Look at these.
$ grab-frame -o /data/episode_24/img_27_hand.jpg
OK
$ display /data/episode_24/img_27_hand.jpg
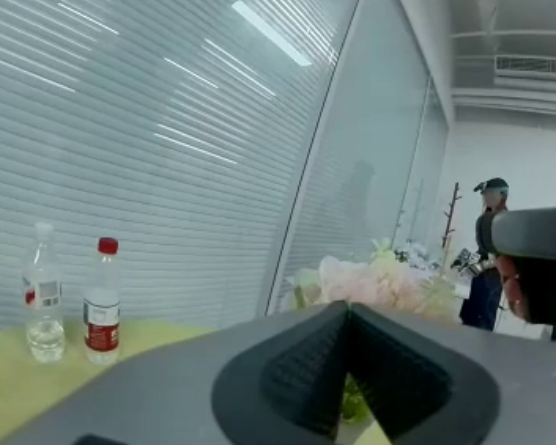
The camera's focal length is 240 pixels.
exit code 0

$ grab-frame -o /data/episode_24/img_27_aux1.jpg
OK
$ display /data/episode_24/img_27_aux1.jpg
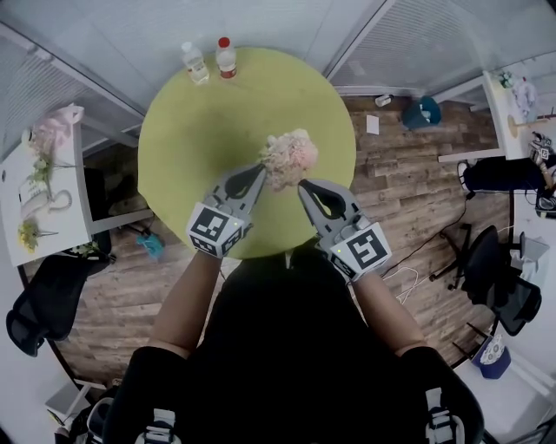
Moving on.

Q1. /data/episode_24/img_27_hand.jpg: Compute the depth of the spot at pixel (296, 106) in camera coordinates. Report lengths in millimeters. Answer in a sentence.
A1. The distance from the camera to the spot at pixel (296, 106) comes out to 749 mm.

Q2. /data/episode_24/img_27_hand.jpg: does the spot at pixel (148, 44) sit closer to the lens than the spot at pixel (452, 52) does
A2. yep

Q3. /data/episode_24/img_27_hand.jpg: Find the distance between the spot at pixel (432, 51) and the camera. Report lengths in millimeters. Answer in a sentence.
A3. The range from the camera to the spot at pixel (432, 51) is 1327 mm.

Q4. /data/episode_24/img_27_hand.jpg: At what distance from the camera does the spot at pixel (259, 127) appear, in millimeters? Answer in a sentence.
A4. Measured from the camera, the spot at pixel (259, 127) is 694 mm away.

